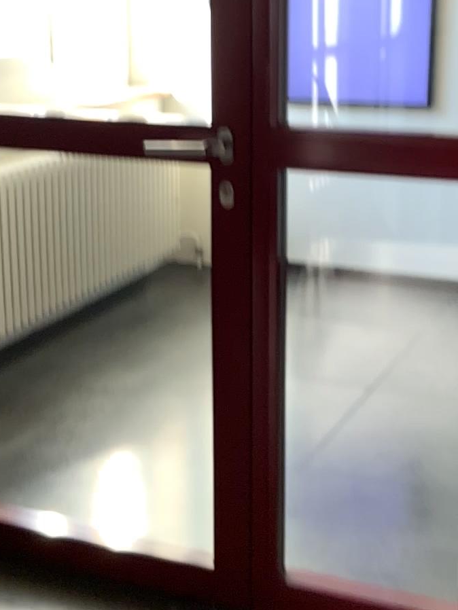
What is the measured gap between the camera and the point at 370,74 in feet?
15.7

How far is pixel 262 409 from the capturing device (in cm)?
233

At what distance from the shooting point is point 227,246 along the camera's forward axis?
88.8 inches

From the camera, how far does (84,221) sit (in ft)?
14.7

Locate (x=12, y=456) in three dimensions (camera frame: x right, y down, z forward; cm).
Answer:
(-63, 44, 328)

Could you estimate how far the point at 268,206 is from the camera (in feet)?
7.23

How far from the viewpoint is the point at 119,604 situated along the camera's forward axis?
8.45 feet

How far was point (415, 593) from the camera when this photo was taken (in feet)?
8.05

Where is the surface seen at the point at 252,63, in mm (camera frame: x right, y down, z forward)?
(46, -473, 2122)

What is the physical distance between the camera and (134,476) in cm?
311

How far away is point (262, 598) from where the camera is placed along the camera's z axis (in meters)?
2.45
